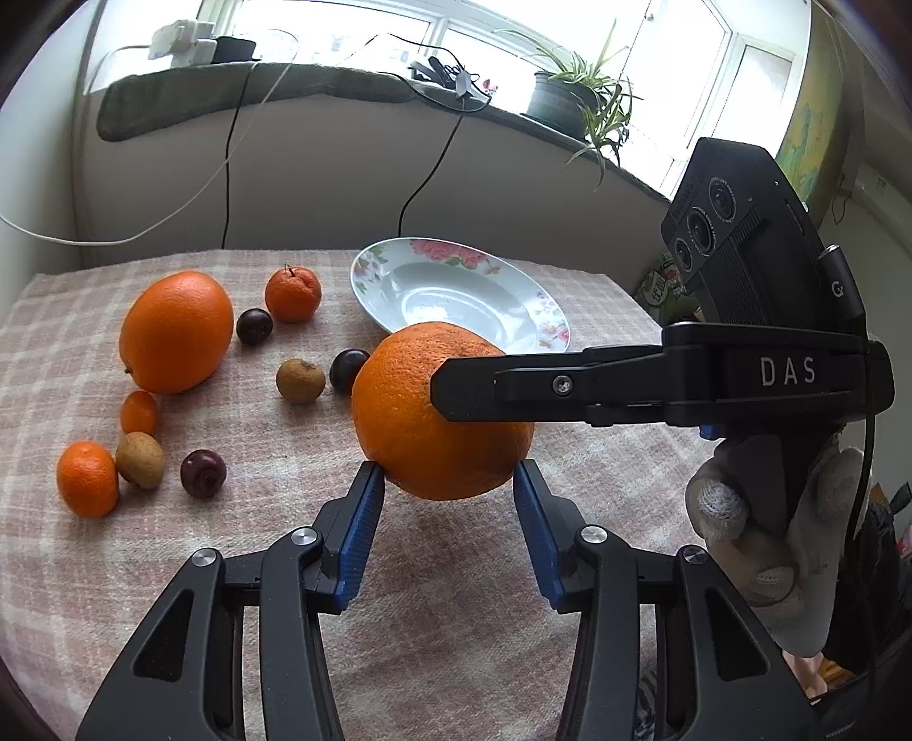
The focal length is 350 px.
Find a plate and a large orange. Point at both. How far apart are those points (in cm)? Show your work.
Plate: pixel (406, 281), depth: about 29.2 cm
Large orange: pixel (432, 456), depth: about 10.9 cm
Gap in the image plane: about 11.3 cm
Depth gap = 29.2 - 10.9 = 18.3 cm
Total distance = sqrt(gap in the image plane^2 + depth gap^2) = sqrt(11.3^2 + 18.3^2) = 21.5 cm
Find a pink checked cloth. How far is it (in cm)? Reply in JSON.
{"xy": [451, 644], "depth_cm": 11.8}
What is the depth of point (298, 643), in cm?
4.5
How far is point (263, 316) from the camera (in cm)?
20.4
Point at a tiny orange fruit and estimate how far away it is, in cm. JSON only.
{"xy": [292, 289], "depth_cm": 21.5}
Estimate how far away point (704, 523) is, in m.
0.093
